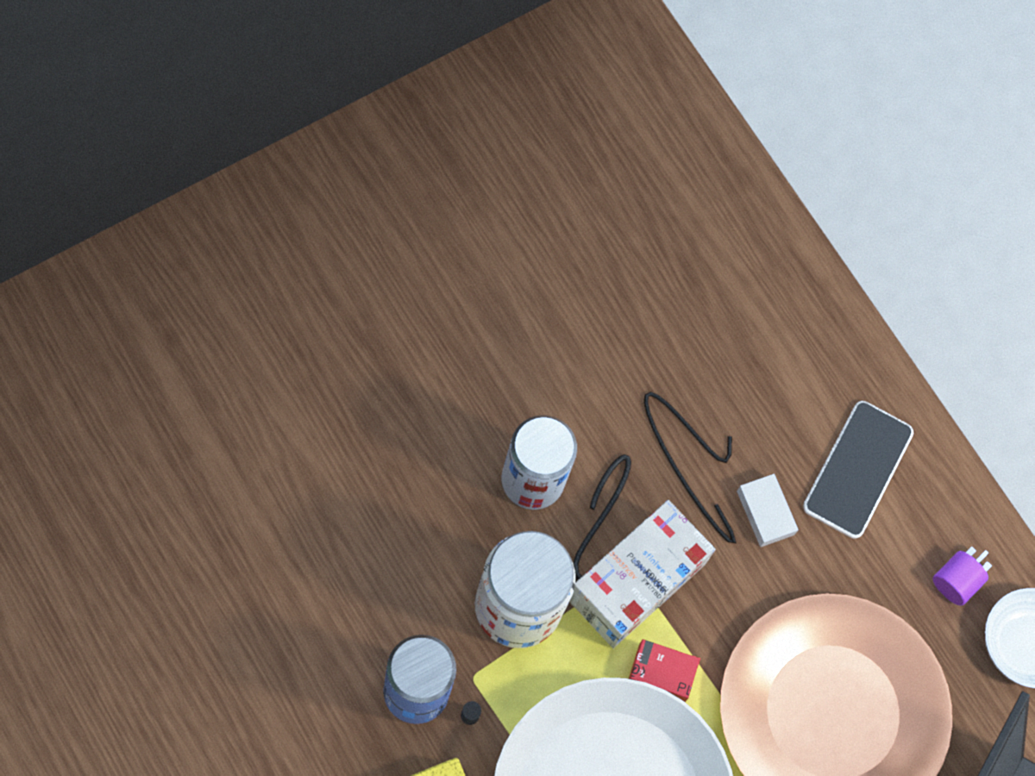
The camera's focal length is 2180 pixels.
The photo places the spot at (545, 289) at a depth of 7.7 feet.
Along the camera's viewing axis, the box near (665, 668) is 7.2 feet out.
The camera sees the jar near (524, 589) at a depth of 6.8 feet.
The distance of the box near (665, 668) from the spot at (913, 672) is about 0.8 feet.
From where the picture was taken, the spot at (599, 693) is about 7.1 feet away.
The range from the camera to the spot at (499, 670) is 7.2 feet.
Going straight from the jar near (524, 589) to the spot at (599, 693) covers 0.5 feet.
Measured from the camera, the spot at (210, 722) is 7.1 feet away.
